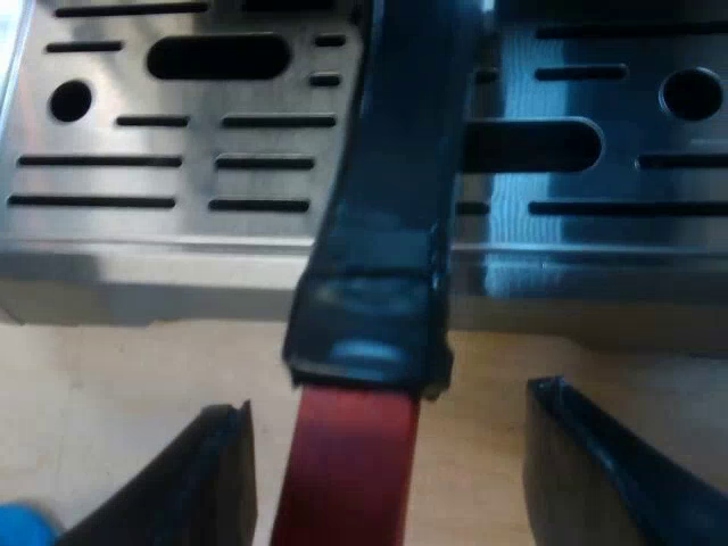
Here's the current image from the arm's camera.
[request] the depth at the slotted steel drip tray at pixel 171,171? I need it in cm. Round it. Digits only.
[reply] 25
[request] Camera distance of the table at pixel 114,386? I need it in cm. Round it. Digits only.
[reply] 29
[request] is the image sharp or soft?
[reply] Rather soft, blurry up close
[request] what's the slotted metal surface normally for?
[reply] It lets spilled liquid drain through while cups sit on top.
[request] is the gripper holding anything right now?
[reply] No, the fingers are open with nothing gripped between them.
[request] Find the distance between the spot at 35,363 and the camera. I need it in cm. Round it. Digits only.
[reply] 30
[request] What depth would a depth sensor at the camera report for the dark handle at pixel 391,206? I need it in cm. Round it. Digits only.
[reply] 12
